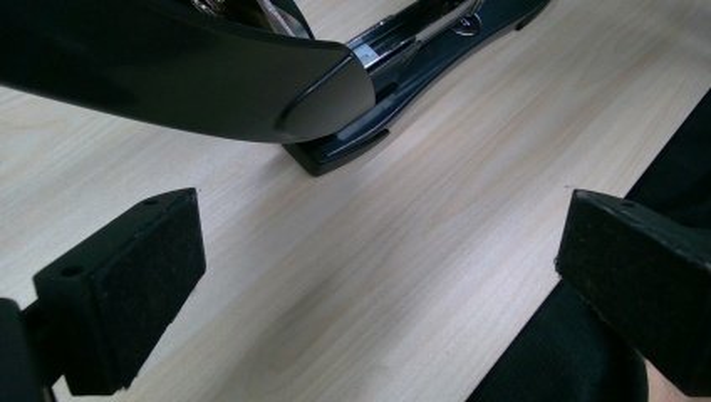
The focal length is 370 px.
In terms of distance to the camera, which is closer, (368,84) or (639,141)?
(368,84)

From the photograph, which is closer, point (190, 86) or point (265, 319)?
point (190, 86)

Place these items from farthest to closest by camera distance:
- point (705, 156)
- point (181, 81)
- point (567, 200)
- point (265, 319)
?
point (705, 156) > point (567, 200) > point (265, 319) > point (181, 81)

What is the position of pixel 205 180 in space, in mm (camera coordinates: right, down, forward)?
(-77, -11, 185)

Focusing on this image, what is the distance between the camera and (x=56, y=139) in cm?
18.2

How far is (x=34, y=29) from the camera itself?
0.06m

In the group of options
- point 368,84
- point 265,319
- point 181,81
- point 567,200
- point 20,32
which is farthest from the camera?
point 567,200

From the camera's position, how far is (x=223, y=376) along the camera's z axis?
157 millimetres

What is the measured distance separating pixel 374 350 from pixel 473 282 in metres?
0.06

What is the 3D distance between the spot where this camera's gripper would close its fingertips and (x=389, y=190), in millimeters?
87

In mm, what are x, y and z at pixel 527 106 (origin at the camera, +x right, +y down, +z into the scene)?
(109, -60, 230)

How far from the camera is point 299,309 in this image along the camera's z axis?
0.560 ft

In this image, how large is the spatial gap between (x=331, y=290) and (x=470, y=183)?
3.86 inches

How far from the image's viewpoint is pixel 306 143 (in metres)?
0.19

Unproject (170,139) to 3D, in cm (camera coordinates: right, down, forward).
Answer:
(-9.7, -3.2, 19.0)

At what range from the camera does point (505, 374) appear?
7.16 inches

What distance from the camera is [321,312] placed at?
17.2 cm

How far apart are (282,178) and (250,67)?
3.93 inches

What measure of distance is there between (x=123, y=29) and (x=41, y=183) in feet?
0.49

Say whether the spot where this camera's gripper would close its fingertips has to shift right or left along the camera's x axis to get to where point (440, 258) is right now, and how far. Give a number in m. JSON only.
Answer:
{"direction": "right", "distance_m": 0.034}

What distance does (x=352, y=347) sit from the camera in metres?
0.17

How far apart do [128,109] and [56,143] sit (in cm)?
13.7

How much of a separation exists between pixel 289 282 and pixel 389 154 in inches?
3.46

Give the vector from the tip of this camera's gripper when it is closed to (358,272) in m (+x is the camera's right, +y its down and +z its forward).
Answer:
(-0.009, 0.033, 0.069)

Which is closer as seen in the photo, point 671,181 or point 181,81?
point 181,81

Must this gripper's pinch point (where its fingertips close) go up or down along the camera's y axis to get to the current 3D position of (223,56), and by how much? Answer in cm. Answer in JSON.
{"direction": "up", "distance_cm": 3.7}

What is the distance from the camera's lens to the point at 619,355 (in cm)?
20.6
